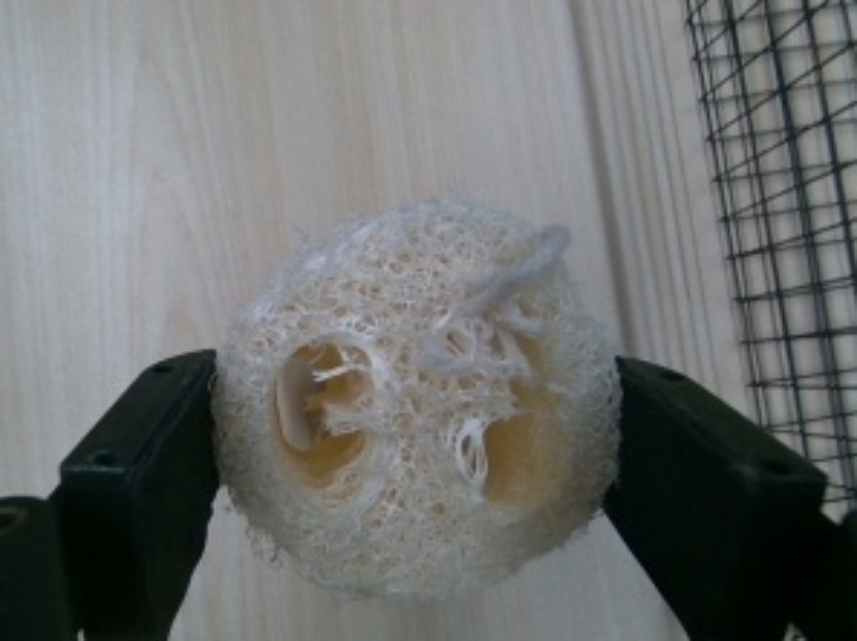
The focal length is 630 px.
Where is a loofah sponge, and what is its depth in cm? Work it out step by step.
Location: (416, 385)
Endpoints: (225, 484), (601, 328)
Size in the image = √((601 − 225)² + (484 − 328)²) = 407 px
Physical size ≈ 5.8 cm
Distance = focal length × physical size / size in the image = 630 × 5.8 / 407 = 9.0 cm
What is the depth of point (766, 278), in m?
0.200
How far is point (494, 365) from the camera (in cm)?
8.4
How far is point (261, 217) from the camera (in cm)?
19.7
